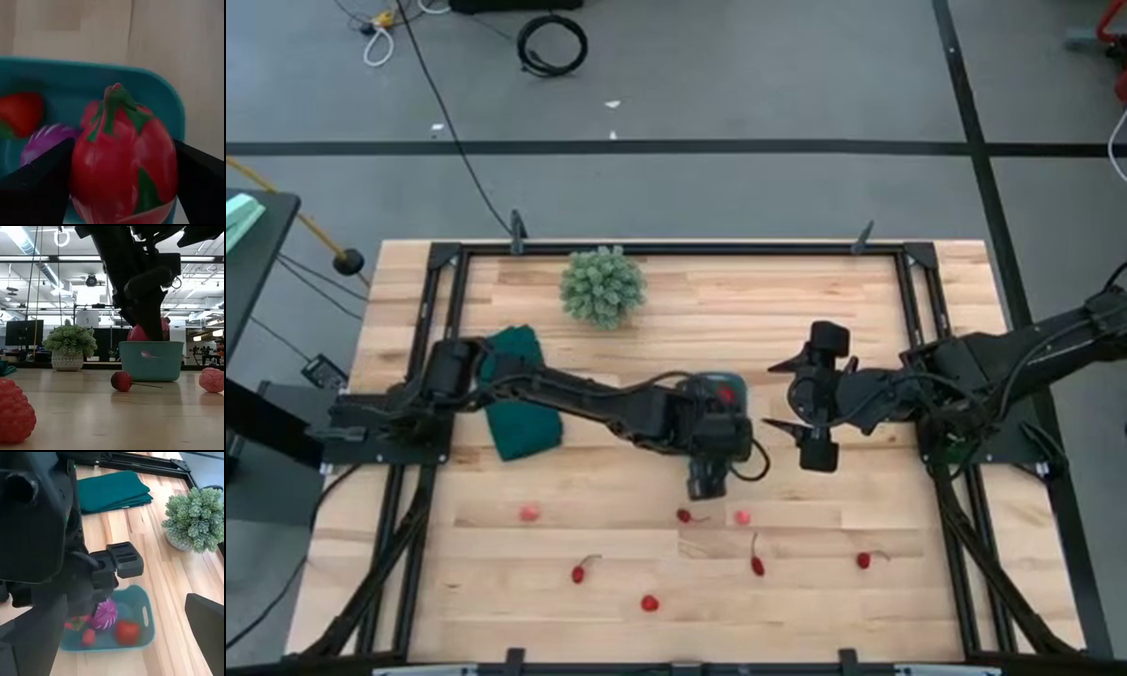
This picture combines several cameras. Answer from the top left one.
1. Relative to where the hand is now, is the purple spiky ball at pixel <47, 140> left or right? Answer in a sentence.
Horizontally, the purple spiky ball at pixel <47, 140> is offset from the gripper to the left.
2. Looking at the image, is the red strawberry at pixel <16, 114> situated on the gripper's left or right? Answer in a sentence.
To bring the tool in line with the red strawberry at pixel <16, 114>, nudge it left.
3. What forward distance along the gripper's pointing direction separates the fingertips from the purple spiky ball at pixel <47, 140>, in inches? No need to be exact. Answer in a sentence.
The gripper's remaining advance to be level with the purple spiky ball at pixel <47, 140> is 1 in.
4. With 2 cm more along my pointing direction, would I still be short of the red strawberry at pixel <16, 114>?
Yes
